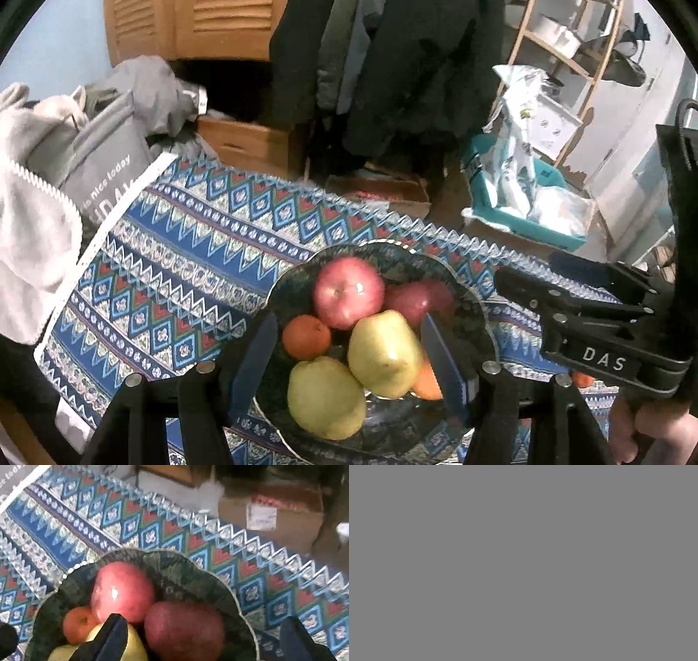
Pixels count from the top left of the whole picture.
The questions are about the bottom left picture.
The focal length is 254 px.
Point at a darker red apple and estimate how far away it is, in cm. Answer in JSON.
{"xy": [185, 634], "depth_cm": 19.9}
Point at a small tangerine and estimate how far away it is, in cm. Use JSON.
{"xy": [80, 624], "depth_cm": 23.6}
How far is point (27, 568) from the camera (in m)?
0.32
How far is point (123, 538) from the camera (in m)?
0.33
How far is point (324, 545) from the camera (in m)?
0.54
